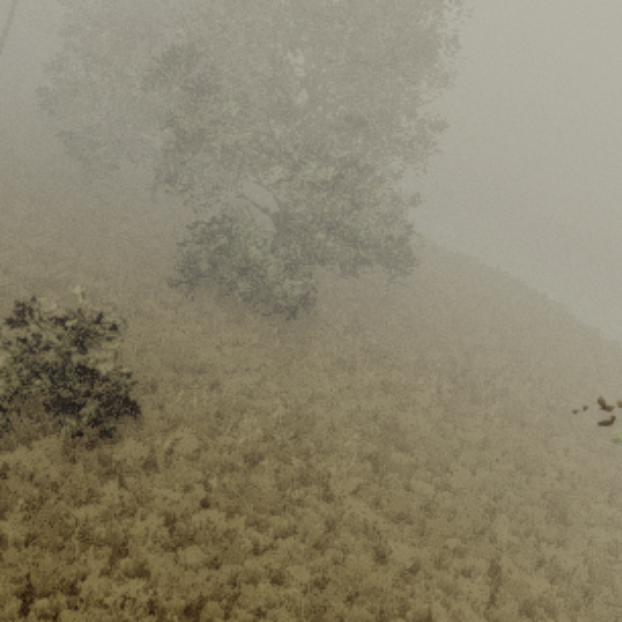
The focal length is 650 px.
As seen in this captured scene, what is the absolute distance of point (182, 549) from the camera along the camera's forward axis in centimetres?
1262

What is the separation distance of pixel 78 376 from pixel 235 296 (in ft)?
38.9

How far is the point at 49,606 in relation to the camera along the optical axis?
10.8 meters

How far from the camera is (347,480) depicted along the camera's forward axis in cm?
1537

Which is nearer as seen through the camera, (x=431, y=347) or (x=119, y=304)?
(x=119, y=304)

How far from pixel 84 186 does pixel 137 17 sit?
9.15 metres

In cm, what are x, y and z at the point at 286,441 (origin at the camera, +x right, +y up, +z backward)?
(-46, -298, -1603)

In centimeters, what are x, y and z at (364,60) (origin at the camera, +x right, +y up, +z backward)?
(186, 861, -2143)

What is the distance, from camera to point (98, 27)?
31389mm

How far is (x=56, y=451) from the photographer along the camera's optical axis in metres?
13.8

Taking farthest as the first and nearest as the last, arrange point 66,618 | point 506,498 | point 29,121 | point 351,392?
point 29,121 → point 351,392 → point 506,498 → point 66,618

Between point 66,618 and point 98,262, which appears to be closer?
point 66,618

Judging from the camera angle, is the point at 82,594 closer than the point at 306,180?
Yes

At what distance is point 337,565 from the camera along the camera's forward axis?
40.0 feet

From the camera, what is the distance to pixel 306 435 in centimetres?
1651

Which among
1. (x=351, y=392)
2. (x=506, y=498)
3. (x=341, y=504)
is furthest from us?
(x=351, y=392)

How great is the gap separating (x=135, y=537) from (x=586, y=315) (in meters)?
33.5

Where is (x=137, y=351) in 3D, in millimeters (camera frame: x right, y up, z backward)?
(-4722, -1024, -19463)

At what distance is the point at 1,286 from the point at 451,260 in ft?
91.5

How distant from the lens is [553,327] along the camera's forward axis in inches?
1275

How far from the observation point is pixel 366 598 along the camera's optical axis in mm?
12102
